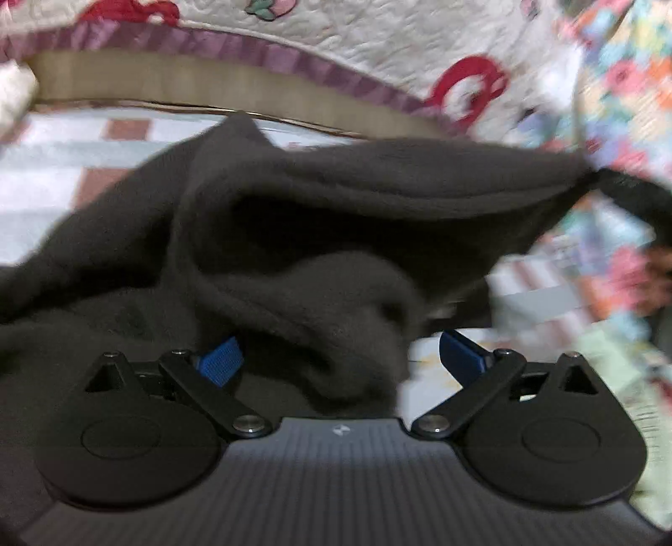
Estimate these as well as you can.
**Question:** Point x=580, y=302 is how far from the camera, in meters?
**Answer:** It's about 0.544 m away.

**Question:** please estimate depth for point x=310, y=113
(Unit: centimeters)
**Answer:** Estimated at 52.7 cm.

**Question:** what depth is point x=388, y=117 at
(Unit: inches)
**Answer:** Maybe 22.9 in.

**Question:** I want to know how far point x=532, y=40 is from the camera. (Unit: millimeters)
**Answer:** Around 491 mm.

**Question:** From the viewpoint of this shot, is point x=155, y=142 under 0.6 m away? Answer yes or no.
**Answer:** Yes

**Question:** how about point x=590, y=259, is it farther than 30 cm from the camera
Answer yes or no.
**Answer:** Yes

